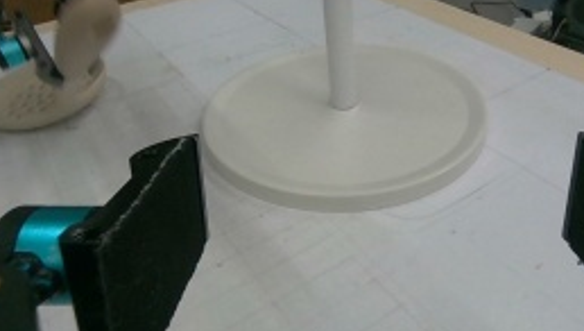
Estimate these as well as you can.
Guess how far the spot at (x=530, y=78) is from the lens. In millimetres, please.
396 mm.

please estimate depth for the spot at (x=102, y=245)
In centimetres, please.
6.5 cm.

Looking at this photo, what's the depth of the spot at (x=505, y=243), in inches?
10.2 in.

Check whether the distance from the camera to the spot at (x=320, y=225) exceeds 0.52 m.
No.

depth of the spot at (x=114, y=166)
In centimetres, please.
35.2 cm.

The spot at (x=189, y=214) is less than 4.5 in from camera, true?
Yes.

